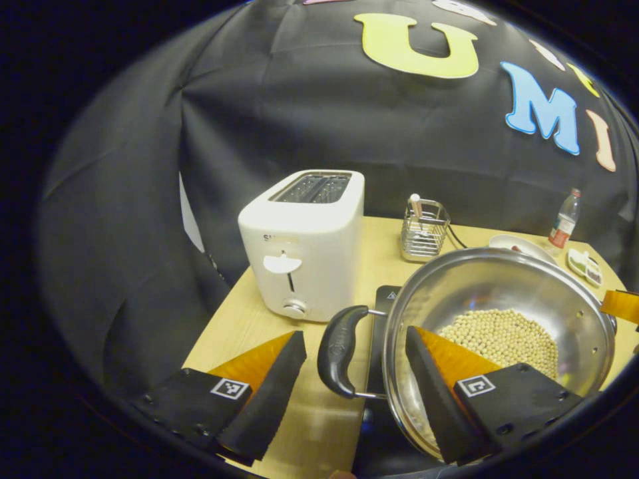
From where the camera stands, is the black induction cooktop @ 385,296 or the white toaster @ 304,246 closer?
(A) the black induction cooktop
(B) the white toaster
B

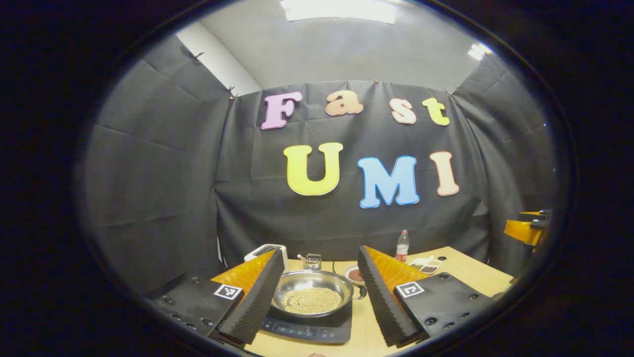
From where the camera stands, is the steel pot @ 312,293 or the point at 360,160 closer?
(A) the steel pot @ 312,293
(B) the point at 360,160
A

